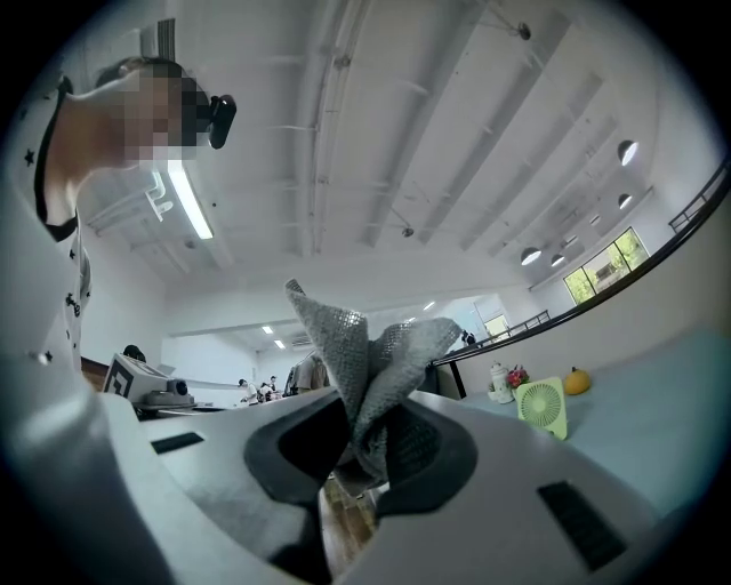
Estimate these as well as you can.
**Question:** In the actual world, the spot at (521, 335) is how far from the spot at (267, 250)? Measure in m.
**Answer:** 3.461m

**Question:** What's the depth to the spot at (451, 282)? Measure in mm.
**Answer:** 3791mm

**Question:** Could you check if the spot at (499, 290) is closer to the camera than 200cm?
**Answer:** No

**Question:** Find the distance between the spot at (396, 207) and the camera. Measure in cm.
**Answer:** 297.1cm

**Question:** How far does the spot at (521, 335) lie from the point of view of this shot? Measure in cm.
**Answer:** 66.0cm

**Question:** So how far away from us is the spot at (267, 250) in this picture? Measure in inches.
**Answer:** 109.8in

